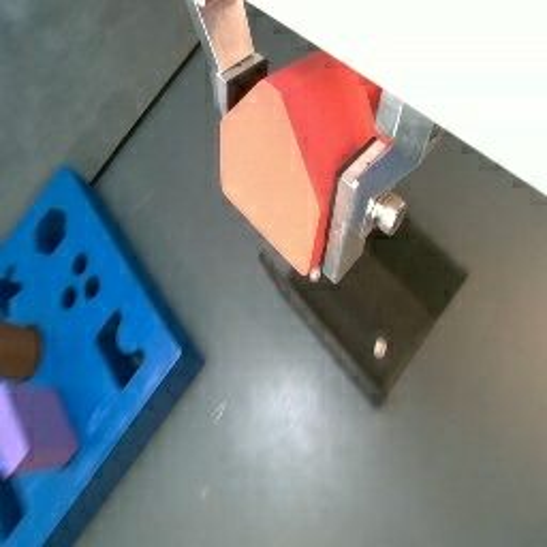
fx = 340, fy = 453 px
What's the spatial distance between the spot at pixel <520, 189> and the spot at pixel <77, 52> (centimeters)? About 46.8 centimeters.
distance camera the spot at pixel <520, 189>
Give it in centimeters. About 29.3 centimeters.
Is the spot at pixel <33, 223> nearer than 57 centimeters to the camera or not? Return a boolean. True
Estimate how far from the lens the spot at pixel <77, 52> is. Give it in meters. About 0.378 meters.
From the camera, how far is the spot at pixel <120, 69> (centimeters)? About 39.6 centimeters.
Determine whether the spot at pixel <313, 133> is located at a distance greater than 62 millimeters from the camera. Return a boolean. True
